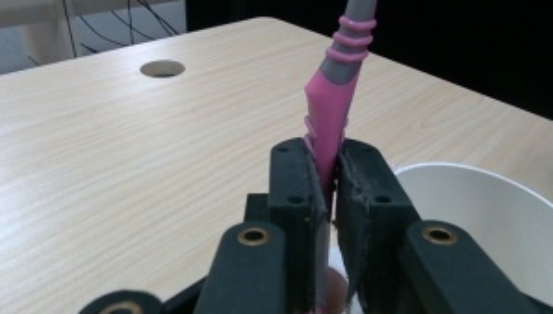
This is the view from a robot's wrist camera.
Prompt: distance camera point (429, 140)
Tell me briefly.
Response: Its depth is about 381 mm.

Prompt: Guess how far point (52, 8) is from the lens. Tell me briefly.
Response: Maybe 1401 mm.

Prompt: How far away from the viewer does point (143, 84) sit? Tell me briefly.
Response: The depth is 419 mm.

